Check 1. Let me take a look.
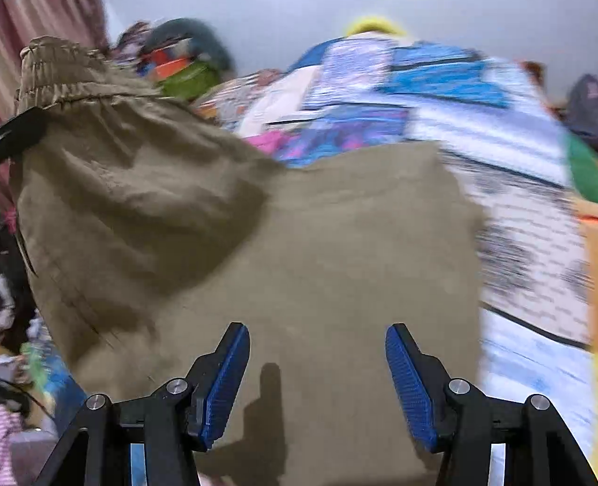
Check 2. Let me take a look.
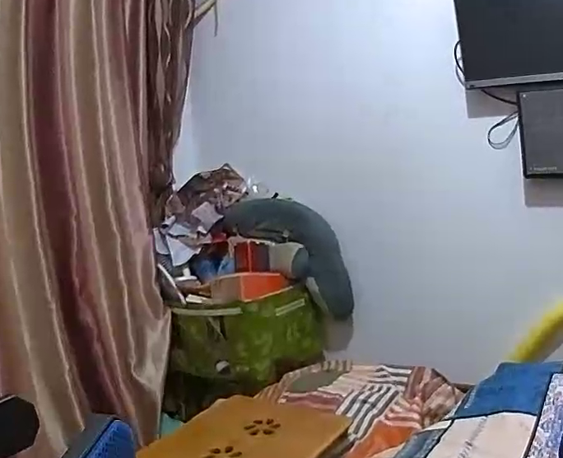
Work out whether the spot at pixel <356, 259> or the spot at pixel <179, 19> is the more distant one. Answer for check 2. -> The spot at pixel <179, 19>, it's more distant.
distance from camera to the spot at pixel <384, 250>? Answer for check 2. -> Somewhere near 75.2 inches.
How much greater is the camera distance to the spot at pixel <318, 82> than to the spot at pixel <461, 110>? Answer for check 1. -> 10.7 inches farther.
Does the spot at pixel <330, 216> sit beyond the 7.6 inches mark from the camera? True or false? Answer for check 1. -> True.
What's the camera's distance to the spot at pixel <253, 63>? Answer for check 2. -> About 87.5 inches from the camera.
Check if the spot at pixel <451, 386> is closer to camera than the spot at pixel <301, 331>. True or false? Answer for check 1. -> True.
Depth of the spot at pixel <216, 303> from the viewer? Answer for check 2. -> The depth is 72.5 inches.
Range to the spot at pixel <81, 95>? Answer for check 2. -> It's about 74.8 inches away.
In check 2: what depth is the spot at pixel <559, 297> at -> 59.8 inches from the camera.
